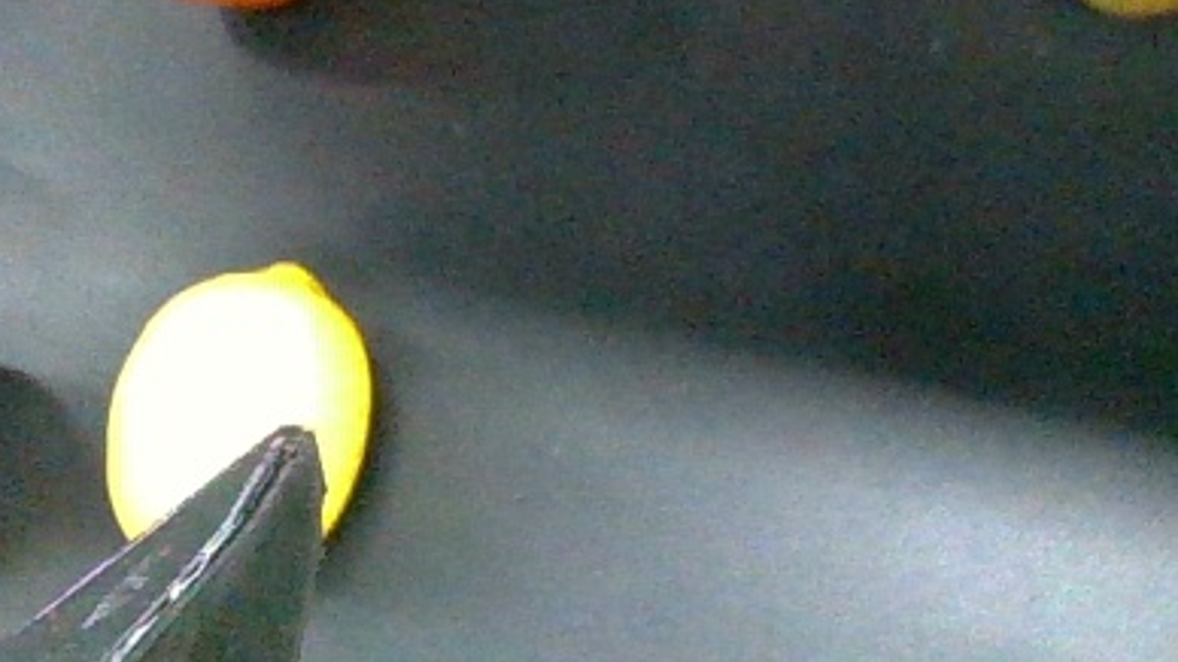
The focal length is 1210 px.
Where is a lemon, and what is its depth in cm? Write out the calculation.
Position in the image: (250, 353)
Edges: (109, 400), (370, 396)
Size in pixels = sqrt((370 - 109)**2 + (400 - 396)**2) = 261 px
Actual size ~ 6.5 cm
Distance from the camera = focal length * actual size / size in pixels = 1210 * 6.5 / 261 = 30.1 cm
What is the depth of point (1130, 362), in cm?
32.5
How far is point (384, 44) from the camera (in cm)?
41.3
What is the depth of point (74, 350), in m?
0.381
